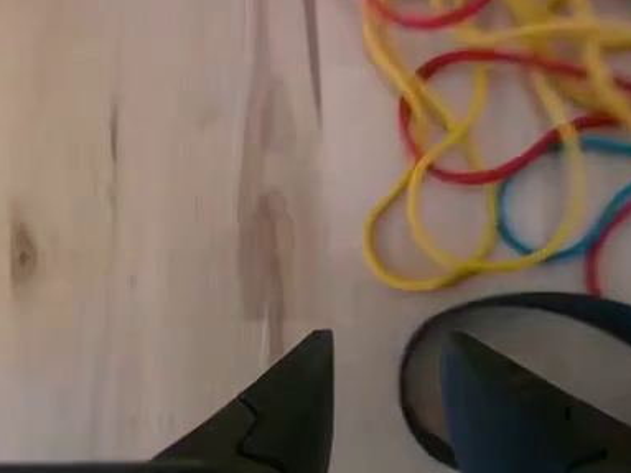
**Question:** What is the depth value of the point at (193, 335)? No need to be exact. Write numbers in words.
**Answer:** thirteen centimetres

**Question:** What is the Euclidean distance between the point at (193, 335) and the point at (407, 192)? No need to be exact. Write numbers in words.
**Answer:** six centimetres

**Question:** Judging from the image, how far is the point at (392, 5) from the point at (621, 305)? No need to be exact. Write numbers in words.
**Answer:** nine centimetres

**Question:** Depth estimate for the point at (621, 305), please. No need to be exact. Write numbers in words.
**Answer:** twelve centimetres

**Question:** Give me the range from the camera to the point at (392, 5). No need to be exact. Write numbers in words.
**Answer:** thirteen centimetres

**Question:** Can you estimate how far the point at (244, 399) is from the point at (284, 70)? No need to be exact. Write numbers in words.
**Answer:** nine centimetres

